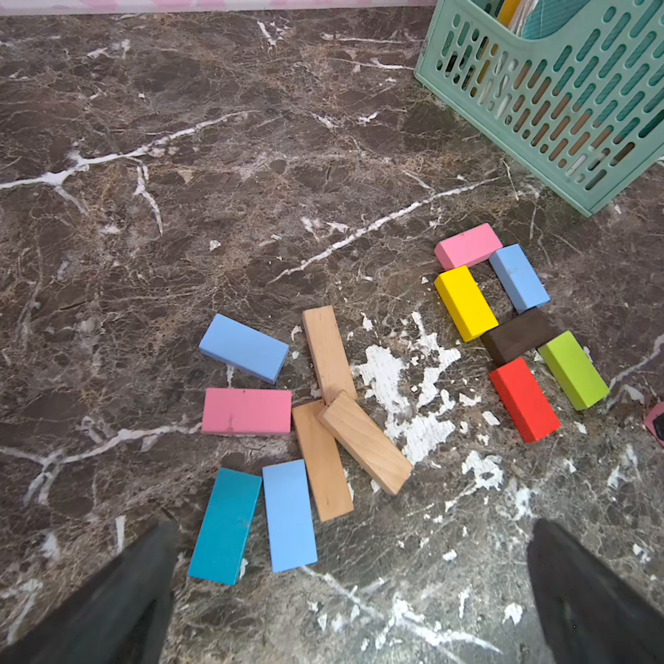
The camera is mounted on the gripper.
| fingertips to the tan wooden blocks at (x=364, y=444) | 17 centimetres |
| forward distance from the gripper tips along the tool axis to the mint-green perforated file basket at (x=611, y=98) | 32 centimetres |
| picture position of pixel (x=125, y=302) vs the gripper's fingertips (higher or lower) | higher |
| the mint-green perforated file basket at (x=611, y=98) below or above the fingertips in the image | above |
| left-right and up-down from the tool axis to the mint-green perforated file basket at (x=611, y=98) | 23 centimetres right; 11 centimetres up |
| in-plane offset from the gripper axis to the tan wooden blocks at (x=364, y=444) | 1 centimetre right; 10 centimetres down |
